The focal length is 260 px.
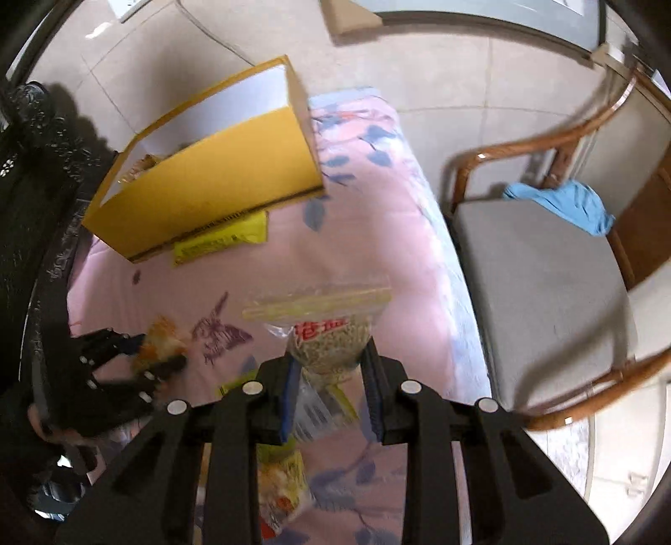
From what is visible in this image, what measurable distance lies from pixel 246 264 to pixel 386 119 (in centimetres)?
31.4

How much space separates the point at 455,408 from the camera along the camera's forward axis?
67 millimetres

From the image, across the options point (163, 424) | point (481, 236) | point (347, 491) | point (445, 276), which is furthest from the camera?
point (481, 236)

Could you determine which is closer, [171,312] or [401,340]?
[401,340]

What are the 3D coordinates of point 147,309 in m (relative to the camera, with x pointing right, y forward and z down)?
(-0.255, 0.283, 0.048)

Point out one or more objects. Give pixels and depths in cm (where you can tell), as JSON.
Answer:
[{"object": "yellow-green packet", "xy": [222, 239], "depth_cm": 30.1}, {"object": "blue cloth", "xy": [562, 206]}, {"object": "open yellow box", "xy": [209, 189], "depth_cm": 27.8}, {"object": "grey cushion", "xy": [537, 294], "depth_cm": 40.1}]

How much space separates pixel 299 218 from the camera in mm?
286

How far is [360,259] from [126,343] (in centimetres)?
25.3

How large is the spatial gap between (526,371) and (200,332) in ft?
1.682

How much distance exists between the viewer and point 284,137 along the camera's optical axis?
24.1 cm

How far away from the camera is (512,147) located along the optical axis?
0.427 meters

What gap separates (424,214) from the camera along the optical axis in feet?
0.834

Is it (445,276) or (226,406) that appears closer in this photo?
(226,406)

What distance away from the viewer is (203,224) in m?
0.326

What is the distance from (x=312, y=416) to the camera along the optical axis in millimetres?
181

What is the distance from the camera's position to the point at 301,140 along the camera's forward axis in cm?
25.0

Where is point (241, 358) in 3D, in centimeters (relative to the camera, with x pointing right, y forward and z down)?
(-8.6, 21.9, 7.8)

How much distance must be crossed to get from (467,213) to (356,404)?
51.7 cm
